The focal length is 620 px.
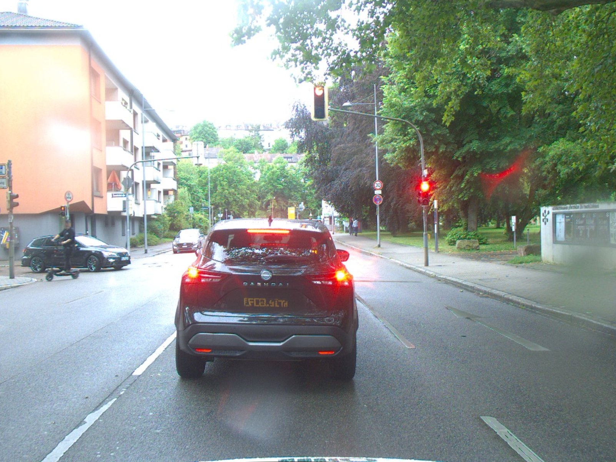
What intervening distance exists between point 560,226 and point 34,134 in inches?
1060

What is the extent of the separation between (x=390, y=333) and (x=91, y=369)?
14.3 feet

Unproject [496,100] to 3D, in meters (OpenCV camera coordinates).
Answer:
(9.93, -6.57, 32.99)

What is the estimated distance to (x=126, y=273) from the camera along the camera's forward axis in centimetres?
2226

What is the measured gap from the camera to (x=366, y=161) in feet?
147

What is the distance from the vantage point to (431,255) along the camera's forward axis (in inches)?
1169

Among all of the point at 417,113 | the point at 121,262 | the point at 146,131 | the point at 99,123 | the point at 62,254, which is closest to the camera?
the point at 62,254

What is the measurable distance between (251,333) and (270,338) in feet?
0.60

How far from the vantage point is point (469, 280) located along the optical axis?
17326mm

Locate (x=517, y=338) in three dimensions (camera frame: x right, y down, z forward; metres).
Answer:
(2.95, 1.45, 8.83)

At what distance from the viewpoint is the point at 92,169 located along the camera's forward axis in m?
35.4

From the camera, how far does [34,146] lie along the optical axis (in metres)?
33.4

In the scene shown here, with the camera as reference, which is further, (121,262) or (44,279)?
(121,262)

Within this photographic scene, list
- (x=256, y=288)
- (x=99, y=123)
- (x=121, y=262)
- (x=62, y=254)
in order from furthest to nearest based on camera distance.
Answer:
1. (x=99, y=123)
2. (x=121, y=262)
3. (x=62, y=254)
4. (x=256, y=288)

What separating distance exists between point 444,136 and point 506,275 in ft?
55.7

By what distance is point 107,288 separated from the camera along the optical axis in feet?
55.0

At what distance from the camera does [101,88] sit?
125 ft

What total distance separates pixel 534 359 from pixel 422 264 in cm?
1707

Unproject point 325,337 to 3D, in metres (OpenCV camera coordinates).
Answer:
(0.16, 0.92, 5.69)

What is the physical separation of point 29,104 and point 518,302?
29109 millimetres

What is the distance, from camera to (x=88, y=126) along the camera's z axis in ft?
114

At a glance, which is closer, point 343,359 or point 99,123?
point 343,359

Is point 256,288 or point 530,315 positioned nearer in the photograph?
point 256,288
